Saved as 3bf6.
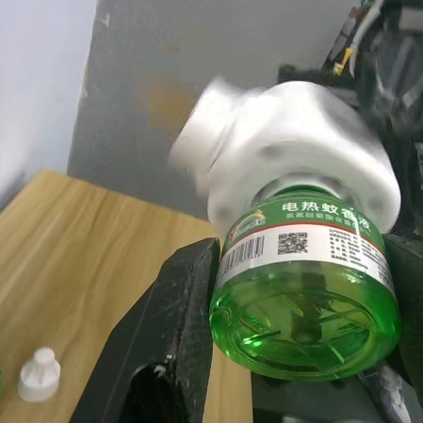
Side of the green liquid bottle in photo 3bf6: right.
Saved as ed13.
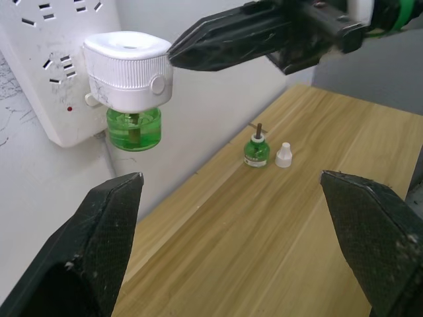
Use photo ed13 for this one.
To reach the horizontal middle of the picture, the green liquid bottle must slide right.
